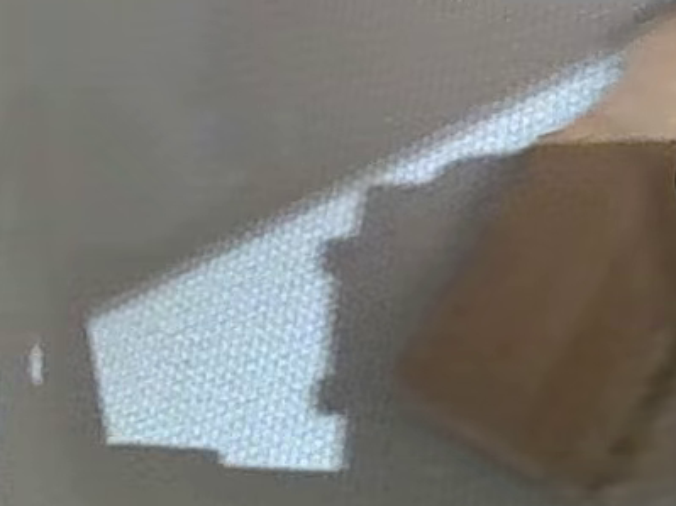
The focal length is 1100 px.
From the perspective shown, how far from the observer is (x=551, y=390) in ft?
0.554

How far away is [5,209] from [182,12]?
0.050m

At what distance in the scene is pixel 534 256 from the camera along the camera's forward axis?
0.174 meters

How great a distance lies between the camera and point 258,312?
18.3cm

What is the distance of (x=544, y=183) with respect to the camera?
0.177 metres

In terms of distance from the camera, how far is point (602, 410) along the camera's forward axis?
0.167 m

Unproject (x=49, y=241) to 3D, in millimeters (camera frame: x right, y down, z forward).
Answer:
(-52, -2, 197)

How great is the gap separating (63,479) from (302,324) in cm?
4.8

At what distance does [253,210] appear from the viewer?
189mm

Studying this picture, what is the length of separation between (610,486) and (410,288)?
4.0 cm

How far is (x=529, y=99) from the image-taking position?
0.598 feet

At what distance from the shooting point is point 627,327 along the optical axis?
0.554 feet

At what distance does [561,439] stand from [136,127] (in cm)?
9.1

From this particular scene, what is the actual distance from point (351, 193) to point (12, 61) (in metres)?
0.076

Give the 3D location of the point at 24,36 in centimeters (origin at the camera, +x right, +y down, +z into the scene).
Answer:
(-6.2, -4.3, 21.3)

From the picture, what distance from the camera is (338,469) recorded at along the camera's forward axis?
17.3 centimetres

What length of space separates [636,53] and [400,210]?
4.4 cm

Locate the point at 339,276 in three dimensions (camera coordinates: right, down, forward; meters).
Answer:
(0.000, 0.004, 0.181)
